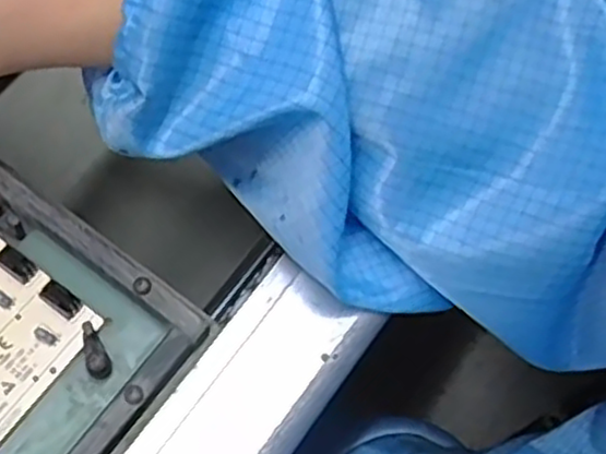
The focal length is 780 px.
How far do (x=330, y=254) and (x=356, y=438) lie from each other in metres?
0.253

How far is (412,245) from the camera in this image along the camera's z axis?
301mm

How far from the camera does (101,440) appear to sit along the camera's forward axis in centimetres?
27.6

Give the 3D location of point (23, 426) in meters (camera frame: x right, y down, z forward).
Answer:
(-0.107, 0.076, 0.281)

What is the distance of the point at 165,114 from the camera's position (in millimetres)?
275

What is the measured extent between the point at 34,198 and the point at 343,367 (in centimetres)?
14.2

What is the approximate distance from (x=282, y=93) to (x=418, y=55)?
49 mm

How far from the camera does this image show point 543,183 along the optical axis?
287 millimetres

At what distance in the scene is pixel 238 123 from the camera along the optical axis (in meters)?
0.268

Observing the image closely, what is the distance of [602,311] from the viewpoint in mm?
362

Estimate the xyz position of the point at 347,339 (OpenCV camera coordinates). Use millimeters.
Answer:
(16, 45, 307)

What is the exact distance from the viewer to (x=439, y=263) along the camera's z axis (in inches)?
11.83

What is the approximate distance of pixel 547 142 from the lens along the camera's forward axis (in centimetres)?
28.9

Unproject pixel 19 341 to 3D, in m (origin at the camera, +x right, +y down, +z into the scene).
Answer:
(-0.113, 0.045, 0.293)

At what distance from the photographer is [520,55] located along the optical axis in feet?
0.934
